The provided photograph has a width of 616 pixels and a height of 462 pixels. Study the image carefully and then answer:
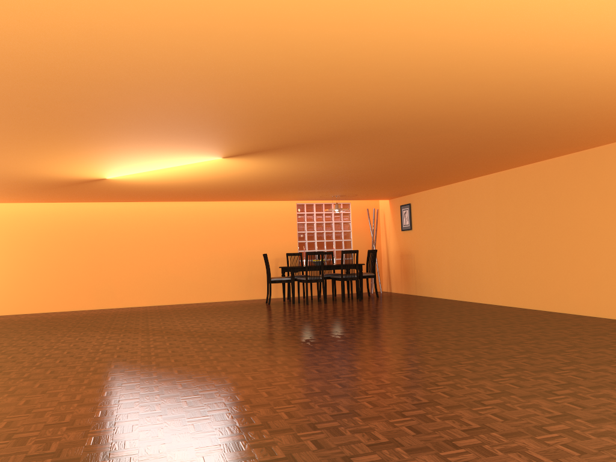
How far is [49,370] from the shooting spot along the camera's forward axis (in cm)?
377

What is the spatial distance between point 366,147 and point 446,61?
218 cm

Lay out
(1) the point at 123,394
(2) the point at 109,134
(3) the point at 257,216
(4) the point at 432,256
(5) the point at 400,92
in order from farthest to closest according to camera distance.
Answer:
(3) the point at 257,216 > (4) the point at 432,256 > (2) the point at 109,134 > (5) the point at 400,92 > (1) the point at 123,394

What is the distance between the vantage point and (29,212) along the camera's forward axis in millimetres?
8512

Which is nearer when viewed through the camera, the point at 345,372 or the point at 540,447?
the point at 540,447

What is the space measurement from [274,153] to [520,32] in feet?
9.46

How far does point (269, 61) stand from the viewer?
2655mm

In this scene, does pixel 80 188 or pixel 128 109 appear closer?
pixel 128 109

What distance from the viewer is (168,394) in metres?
2.96

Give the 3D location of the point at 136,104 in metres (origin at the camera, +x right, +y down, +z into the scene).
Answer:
(-1.06, -0.78, 3.31)

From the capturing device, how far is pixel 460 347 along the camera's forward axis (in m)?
4.04

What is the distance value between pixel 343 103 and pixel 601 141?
3.02 m

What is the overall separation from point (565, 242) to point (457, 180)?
206 centimetres

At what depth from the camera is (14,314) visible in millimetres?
8367

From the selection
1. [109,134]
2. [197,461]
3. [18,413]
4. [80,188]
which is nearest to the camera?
[197,461]

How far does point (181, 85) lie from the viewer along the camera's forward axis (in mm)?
2976

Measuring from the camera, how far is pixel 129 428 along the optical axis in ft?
7.82

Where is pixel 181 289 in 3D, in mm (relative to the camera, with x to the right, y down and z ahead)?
(-2159, 995, 9141)

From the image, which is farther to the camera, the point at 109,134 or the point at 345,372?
the point at 109,134

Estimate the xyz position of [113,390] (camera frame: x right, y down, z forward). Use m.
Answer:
(-1.14, 0.93, 3.12)

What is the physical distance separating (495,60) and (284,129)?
1.75 metres

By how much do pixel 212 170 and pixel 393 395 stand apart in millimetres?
3751

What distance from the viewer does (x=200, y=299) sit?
9218 millimetres
